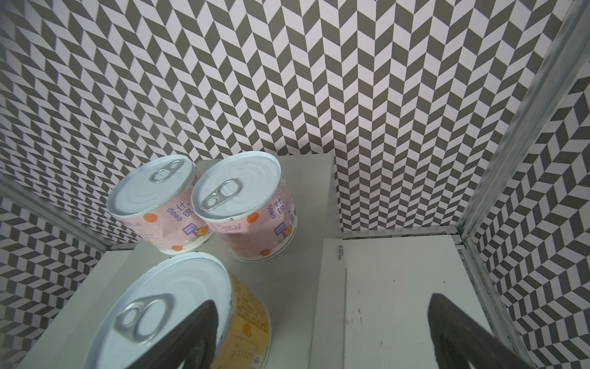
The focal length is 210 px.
distance from camera to the orange-yellow can at (172, 313):
11 centimetres.
proximity winner the point at (502, 58) vs the point at (213, 273):
The point at (213, 273).
measured depth of the point at (205, 77):
35 centimetres.
depth to the point at (224, 356):
10 centimetres.
depth of the point at (151, 282):
12 centimetres.
